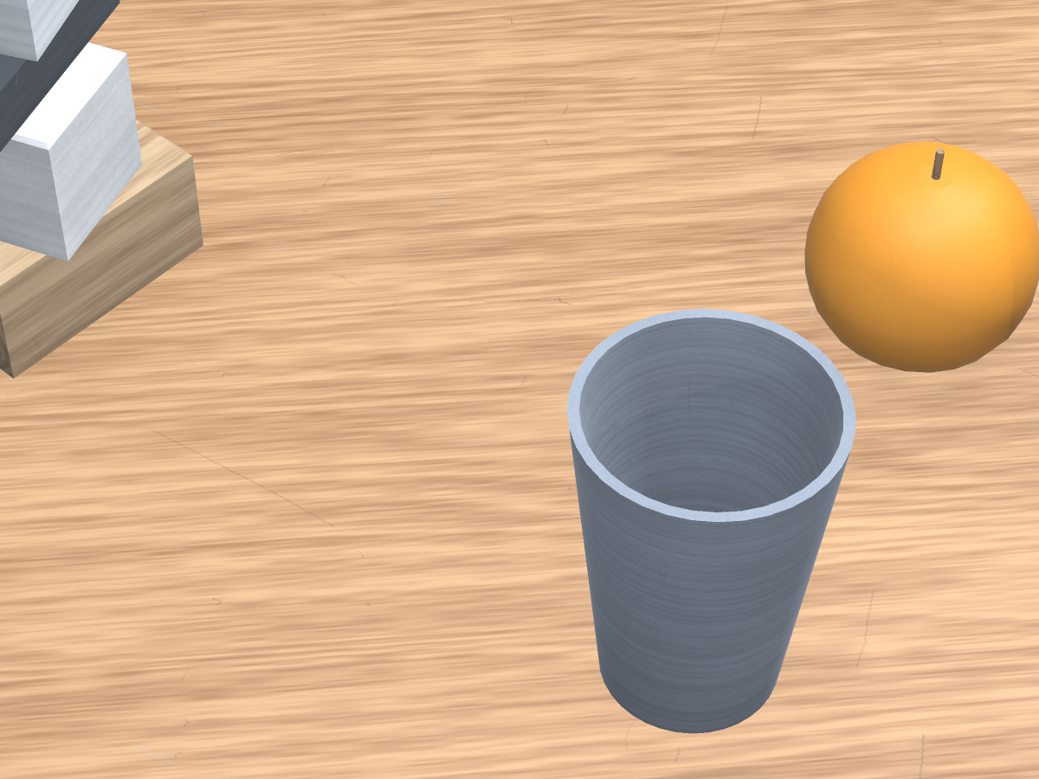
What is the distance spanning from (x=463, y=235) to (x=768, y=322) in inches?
7.43

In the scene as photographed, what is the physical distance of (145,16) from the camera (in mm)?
882

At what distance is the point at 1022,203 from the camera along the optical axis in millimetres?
738

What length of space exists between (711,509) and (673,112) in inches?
8.17

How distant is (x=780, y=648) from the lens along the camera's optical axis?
0.661 m

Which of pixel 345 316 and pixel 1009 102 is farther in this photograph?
pixel 1009 102

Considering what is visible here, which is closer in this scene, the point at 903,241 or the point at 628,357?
the point at 628,357

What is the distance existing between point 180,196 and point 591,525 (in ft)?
0.711

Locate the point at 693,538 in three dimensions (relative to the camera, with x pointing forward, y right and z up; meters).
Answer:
(0.601, 0.041, -0.036)

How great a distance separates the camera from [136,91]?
85.4 cm

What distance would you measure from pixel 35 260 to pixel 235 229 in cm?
8.5

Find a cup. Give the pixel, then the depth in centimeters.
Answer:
(713, 450), 67.0 centimeters

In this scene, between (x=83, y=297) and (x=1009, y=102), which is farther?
(x=1009, y=102)

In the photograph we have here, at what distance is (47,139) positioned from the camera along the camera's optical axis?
707 millimetres

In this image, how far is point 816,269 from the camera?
743 mm

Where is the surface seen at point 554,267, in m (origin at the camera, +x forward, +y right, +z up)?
(0.797, 0.011, 0.038)

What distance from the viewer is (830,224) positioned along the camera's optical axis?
29.07 inches

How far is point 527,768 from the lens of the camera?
26.28 inches
